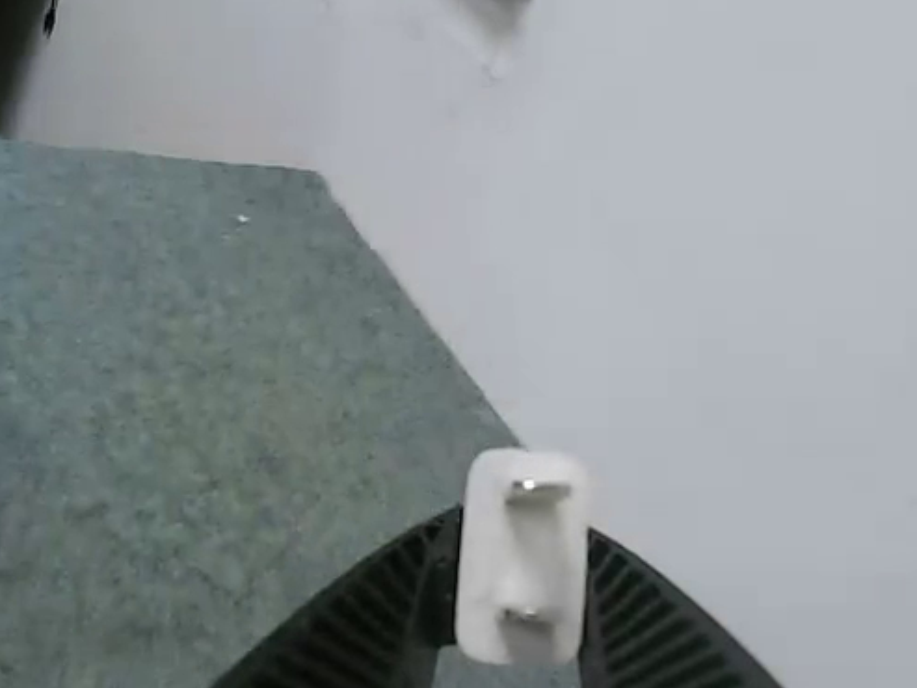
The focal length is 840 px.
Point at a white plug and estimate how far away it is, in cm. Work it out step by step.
Pixel: (523, 514)
Edges: (516, 662), (530, 450)
Size in pixels = sqrt((530 - 516)^2 + (662 - 450)^2) = 212 px
Real size: about 3.0 cm
Depth = focal length * real size / size in pixels = 840 * 3.0 / 212 = 11.9 cm
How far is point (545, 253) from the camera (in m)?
0.574
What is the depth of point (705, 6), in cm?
49.8
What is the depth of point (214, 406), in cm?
46.1
